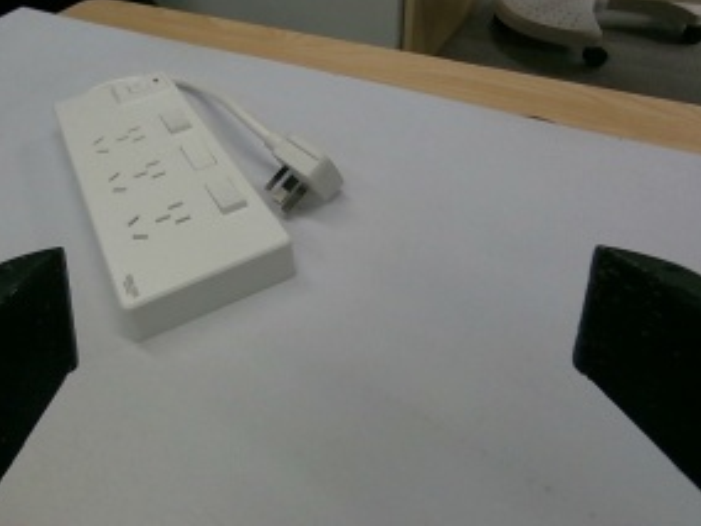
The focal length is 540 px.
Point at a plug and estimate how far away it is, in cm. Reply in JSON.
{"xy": [307, 174], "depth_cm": 28.7}
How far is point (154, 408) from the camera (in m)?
0.227
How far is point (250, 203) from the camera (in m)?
0.281
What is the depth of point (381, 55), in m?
0.485
